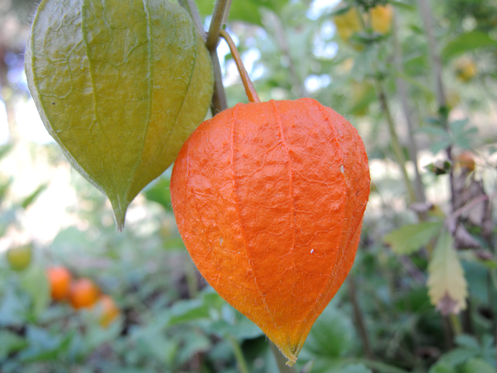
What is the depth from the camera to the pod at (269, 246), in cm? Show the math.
Opposite edges: (289, 101), (290, 364)
Actual size across the line of sight ~ 6.5 cm
Size in pixels = sqrt((290 - 289)**2 + (364 - 101)**2) = 263 px
Focal length ~ 400 px
Depth = focal length * actual size / size in pixels = 400 * 6.5 / 263 = 9.9 cm
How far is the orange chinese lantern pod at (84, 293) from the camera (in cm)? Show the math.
Opposite edges: (69, 293), (99, 293)
Actual size across the line of sight ~ 4.8 cm
Size in pixels = 99 - 69 = 30 px
Depth = focal length * actual size / size in pixels = 400 * 4.8 / 30 = 64.0 cm
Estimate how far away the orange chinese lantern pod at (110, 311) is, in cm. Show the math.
Opposite edges: (103, 294), (106, 327)
Actual size across the line of sight ~ 5.2 cm
Size in pixels = sqrt((106 - 103)**2 + (327 - 294)**2) = 33 px
Depth = focal length * actual size / size in pixels = 400 * 5.2 / 33 = 63.0 cm
